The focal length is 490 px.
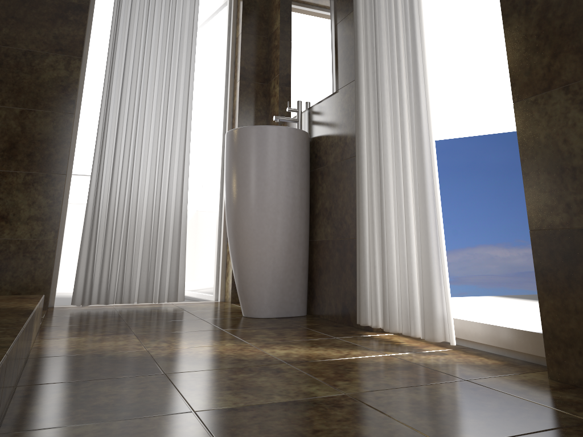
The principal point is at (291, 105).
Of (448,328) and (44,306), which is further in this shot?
(44,306)

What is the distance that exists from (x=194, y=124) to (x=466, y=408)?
3.20 meters

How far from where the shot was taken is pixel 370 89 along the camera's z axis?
2091 millimetres

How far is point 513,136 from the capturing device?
15.2 m

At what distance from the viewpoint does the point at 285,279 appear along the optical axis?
2334mm

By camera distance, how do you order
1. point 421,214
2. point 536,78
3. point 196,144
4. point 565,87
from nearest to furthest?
point 565,87 < point 536,78 < point 421,214 < point 196,144

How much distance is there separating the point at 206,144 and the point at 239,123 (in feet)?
1.71

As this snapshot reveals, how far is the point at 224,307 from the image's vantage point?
9.01 ft

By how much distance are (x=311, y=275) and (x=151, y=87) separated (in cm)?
150

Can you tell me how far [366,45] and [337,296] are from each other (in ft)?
3.70

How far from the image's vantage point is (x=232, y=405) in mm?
988

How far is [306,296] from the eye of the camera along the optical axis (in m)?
2.42

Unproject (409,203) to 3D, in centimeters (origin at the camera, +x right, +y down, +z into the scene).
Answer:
(42, 35, 175)

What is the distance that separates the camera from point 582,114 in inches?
48.0

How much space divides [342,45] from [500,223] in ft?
46.7

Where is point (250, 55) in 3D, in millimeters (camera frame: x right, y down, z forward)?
(-286, -351, 3458)

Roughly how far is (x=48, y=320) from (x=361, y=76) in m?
1.77

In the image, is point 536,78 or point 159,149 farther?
point 159,149

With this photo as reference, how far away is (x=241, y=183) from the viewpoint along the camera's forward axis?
2.40 m

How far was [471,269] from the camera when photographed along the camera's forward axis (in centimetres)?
1490

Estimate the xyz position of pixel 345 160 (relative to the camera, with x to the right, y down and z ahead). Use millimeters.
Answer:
(250, 258, 2290)

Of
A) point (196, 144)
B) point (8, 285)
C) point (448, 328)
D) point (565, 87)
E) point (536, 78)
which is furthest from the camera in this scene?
point (196, 144)

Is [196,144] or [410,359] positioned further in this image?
[196,144]
